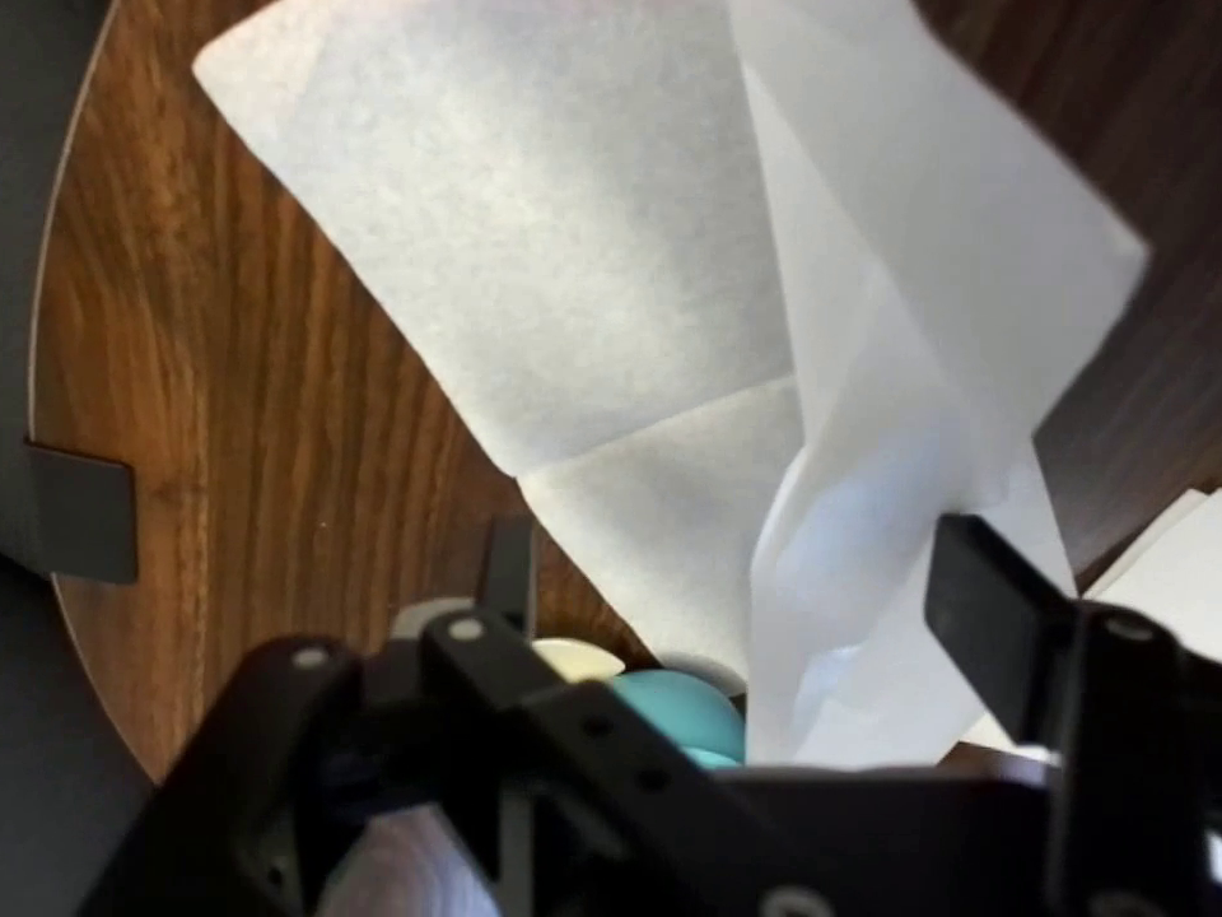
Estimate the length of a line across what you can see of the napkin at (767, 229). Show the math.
Physical size ≈ 13.5 cm
Edge pixels: (500, 467), (958, 60)
Apparent size = √((958 - 500)² + (467 - 60)²) = 613 px
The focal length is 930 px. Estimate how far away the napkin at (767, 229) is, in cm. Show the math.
Depth = focal length × physical size / apparent size = 930 × 13.5 / 613 = 20.5 cm
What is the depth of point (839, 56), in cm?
17.2
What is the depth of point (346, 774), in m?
0.111
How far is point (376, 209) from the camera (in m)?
0.195
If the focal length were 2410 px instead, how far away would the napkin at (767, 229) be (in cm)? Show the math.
Depth = focal length × physical size / apparent size = 2410 × 13.5 / 613 = 53.1 cm
